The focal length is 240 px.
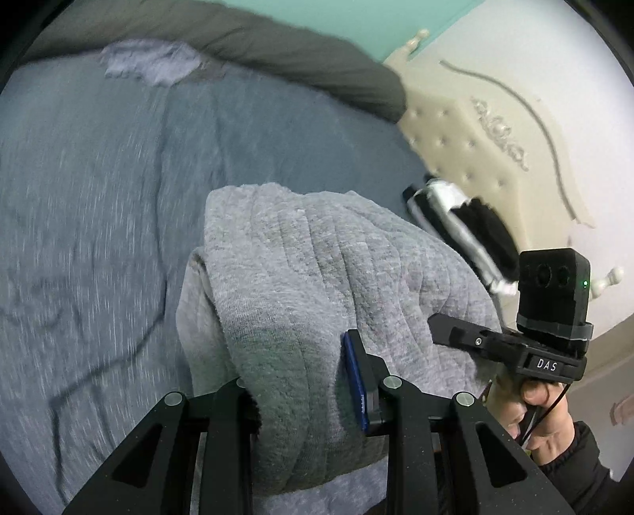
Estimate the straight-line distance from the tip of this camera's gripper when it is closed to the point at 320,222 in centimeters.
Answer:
6.1

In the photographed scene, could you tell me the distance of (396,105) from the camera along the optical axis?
0.883 metres

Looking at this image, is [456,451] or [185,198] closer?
[456,451]

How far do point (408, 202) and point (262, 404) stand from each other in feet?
2.253

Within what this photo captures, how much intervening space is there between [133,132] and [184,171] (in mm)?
138

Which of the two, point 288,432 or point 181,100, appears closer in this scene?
point 288,432

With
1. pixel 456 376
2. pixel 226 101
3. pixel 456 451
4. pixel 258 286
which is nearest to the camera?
pixel 456 451

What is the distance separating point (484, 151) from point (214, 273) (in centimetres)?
102.9

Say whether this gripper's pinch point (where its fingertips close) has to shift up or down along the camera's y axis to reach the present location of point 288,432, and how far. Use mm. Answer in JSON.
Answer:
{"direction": "down", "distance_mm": 22}

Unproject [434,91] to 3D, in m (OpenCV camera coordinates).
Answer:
(0.538, -0.824, 0.813)

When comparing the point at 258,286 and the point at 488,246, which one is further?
the point at 488,246

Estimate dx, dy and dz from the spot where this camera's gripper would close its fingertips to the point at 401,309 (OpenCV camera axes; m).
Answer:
(0.050, -0.010, 0.008)

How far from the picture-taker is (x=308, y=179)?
46.7cm

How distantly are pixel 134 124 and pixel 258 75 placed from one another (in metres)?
0.502

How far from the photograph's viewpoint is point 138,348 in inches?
7.35

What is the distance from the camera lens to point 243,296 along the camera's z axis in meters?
0.099

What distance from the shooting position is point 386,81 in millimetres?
798

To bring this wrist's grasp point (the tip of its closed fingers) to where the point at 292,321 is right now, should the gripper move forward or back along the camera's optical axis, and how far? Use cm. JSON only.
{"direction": "back", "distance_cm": 3.4}

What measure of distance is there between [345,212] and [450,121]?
1.029 meters

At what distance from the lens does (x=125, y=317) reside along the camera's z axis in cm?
19.0

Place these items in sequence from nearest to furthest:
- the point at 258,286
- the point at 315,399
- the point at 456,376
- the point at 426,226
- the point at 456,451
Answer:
the point at 456,451
the point at 315,399
the point at 258,286
the point at 456,376
the point at 426,226

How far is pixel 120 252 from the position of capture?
0.210 metres

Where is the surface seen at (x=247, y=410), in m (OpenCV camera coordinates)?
(-0.025, 0.049, 0.072)

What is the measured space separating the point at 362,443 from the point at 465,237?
55.5 cm

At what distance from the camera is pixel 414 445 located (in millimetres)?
52

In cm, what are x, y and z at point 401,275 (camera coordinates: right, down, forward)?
(5.0, 0.4, 14.1)

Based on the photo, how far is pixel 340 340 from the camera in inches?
4.21
